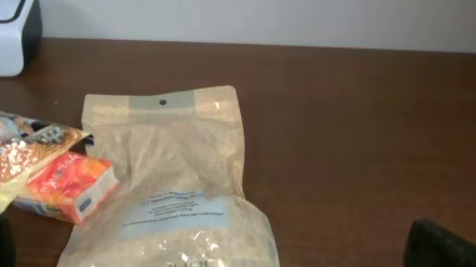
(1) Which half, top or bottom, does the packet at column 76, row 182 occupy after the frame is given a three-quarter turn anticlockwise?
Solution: top
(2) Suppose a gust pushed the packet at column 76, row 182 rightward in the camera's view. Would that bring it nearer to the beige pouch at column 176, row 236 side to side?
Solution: yes
